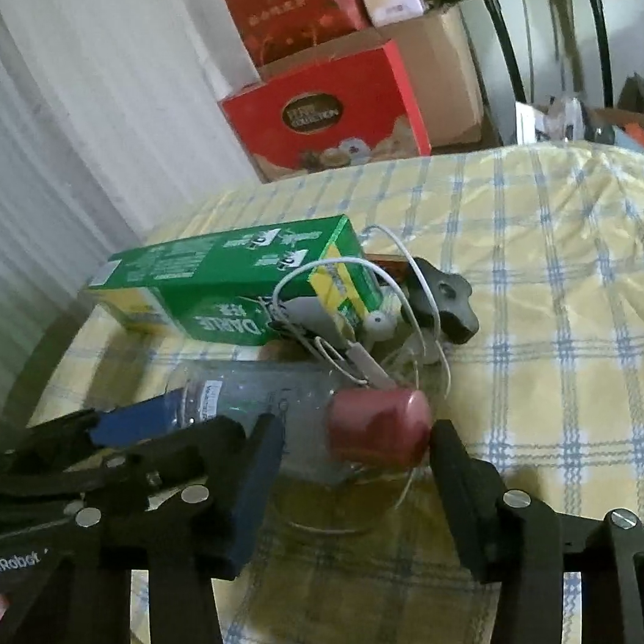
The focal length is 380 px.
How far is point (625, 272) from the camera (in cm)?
15.0
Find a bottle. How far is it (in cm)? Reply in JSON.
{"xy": [242, 390], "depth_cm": 14.5}
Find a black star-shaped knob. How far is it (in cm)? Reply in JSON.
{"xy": [450, 299], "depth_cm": 16.3}
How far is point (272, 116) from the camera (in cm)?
58.8
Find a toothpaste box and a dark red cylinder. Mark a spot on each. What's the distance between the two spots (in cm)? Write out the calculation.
Toothpaste box: pixel (217, 281), depth ≈ 16.7 cm
Dark red cylinder: pixel (380, 428), depth ≈ 11.1 cm
Difference across the image ≈ 8.9 cm
Depth difference = 16.7 − 11.1 = 5.6 cm
Distance = √(difference across the image² + depth difference²) = √(8.9² + 5.6²) = 10.5 cm
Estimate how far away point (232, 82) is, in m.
0.60
